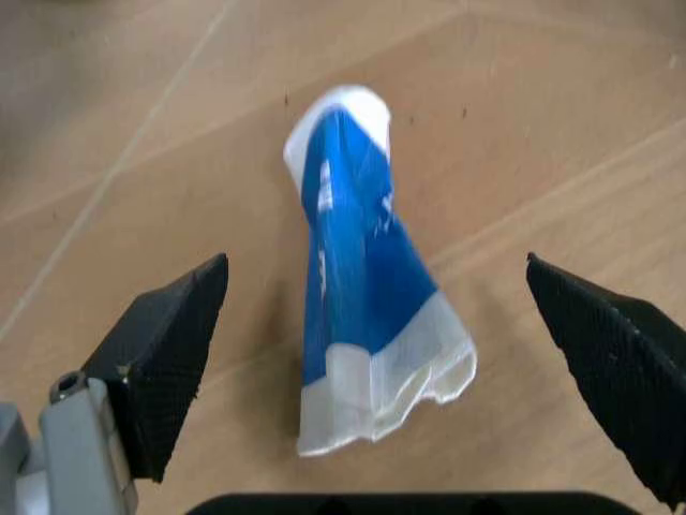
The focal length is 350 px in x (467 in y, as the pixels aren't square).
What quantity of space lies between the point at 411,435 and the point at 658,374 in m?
0.11

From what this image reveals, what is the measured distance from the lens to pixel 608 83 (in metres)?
0.23

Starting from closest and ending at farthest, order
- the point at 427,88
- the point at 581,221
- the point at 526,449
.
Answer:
the point at 526,449
the point at 581,221
the point at 427,88

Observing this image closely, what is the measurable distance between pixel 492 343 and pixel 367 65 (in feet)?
0.57

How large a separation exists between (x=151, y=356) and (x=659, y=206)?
25.5 centimetres

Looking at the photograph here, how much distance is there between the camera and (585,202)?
19.9 centimetres

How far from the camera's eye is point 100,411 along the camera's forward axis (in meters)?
0.06

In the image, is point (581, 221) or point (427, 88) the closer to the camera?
point (581, 221)

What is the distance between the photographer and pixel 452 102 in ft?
0.78

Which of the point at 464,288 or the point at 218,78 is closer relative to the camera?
the point at 464,288

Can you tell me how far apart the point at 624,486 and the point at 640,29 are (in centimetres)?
23.9

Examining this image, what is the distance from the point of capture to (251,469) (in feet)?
0.55

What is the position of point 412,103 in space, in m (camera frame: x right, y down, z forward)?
(0.051, -0.083, 0.241)

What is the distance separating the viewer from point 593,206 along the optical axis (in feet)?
0.65

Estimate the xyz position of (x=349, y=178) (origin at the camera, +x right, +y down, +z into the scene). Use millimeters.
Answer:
(5, -29, 160)

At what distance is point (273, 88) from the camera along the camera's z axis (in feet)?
0.86

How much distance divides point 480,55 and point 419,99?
0.06 m

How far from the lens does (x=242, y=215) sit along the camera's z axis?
0.22 metres

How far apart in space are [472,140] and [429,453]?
0.15m

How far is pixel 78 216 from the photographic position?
237 millimetres

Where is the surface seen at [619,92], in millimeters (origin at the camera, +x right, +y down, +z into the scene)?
(185, -84, 226)

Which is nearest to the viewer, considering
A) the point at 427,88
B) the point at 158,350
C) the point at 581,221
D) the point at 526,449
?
the point at 158,350

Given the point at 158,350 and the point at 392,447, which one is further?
the point at 392,447
